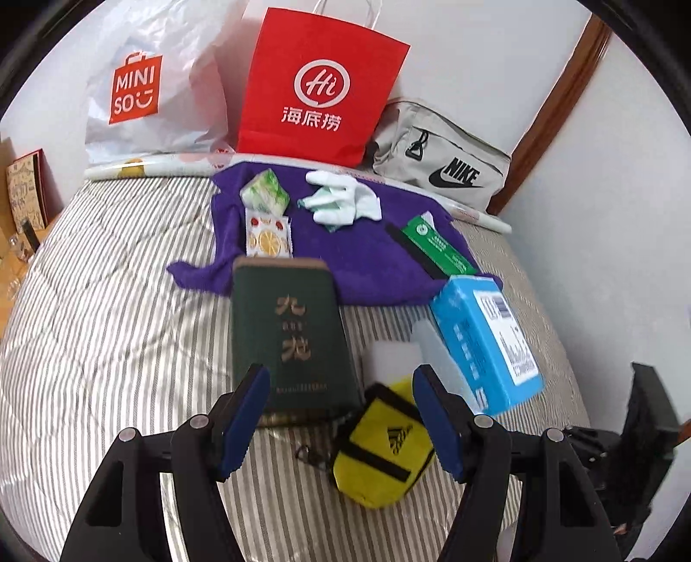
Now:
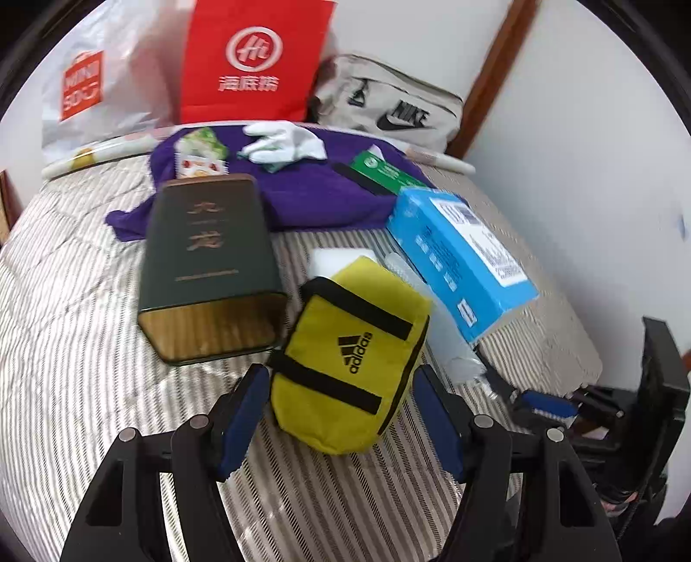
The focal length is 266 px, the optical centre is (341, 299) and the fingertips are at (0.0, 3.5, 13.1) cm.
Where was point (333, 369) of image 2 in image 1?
[381, 450]
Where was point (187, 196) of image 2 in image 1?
[267, 280]
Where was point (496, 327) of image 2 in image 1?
[503, 414]
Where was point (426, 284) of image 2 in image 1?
[454, 363]
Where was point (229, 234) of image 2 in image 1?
[315, 343]
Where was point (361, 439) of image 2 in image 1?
[392, 497]
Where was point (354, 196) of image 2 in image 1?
[409, 282]
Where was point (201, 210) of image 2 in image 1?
[286, 308]
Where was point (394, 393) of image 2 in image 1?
[420, 468]
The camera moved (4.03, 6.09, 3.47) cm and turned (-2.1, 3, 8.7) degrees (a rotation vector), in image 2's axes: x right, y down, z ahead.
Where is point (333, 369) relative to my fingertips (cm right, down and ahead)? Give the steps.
Match in image 1: (381, 450)
Lens distortion: too large to triangulate
Estimated depth ~ 14.0 cm
Right of the camera = (x - centre x) * depth / focal length = (333 - 341) * 14.0 / 266 = -0.4 cm
Down from the camera = (y - centre y) * depth / focal length = (369 - 299) * 14.0 / 266 = 3.7 cm
Offset = (right, down, depth) - fingertips = (-0.4, 3.7, 14.0) - (0.0, 3.5, 13.1) = (-0.4, 0.2, 0.9) cm
Between the fingers? maybe
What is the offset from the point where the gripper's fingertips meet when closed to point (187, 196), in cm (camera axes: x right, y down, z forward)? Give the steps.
Match in image 1: (267, 280)
Lens distortion: too large to triangulate
Estimated depth ~ 14.6 cm
Right of the camera ~ -10.3 cm
Down from the camera ~ -6.8 cm
Offset = (right, down, depth) - fingertips = (-10.3, -6.8, 14.6) - (0.0, 3.5, 13.1) = (-10.3, -10.3, 1.5) cm
Between the fingers? no
